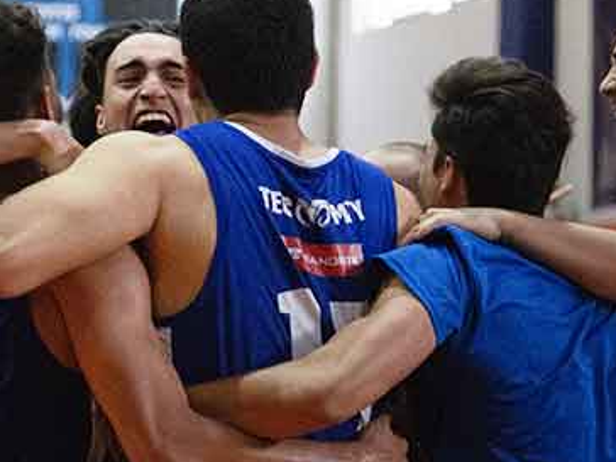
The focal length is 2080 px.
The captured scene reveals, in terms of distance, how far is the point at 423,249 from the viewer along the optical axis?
331 cm

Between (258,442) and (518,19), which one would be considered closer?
(258,442)

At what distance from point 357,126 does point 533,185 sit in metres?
17.3

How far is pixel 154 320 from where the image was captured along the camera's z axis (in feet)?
10.8

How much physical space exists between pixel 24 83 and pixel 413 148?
1.21m

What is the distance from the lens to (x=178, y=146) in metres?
3.27

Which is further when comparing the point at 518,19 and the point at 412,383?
the point at 518,19

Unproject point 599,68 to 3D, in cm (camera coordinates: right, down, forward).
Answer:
(234, -130, 1680)

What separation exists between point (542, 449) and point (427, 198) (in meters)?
0.60

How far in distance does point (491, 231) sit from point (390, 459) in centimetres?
40

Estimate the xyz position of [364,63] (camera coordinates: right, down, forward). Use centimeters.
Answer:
(56, -165, 2055)

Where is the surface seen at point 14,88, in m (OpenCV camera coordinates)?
(-0.49, -0.24, 3.43)

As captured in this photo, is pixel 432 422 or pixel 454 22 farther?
pixel 454 22

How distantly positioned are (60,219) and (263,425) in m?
0.46

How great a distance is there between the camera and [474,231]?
3.37 m

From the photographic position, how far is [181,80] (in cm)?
459

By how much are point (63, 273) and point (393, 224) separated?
0.62m

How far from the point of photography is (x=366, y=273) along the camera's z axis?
339 cm

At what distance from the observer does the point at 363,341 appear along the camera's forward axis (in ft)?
10.5

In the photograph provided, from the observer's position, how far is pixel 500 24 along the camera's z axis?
17850 millimetres

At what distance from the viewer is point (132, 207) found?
315 cm
